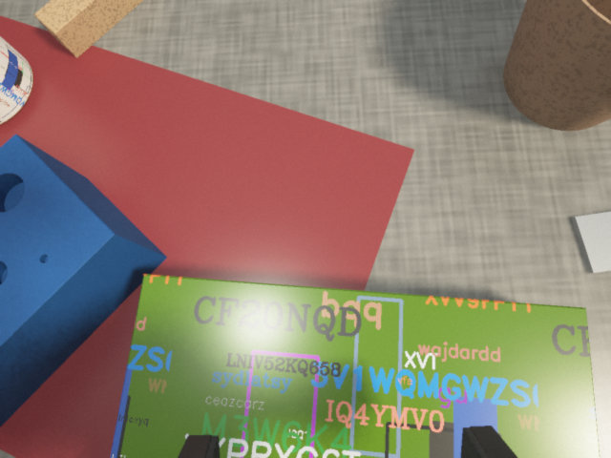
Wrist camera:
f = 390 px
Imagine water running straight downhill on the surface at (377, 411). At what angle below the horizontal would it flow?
0°
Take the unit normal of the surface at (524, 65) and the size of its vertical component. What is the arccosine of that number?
79°
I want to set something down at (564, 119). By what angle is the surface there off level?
79°
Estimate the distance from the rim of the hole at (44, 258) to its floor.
3 millimeters
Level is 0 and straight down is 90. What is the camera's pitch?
75°
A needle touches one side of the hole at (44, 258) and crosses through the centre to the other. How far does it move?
4 millimeters
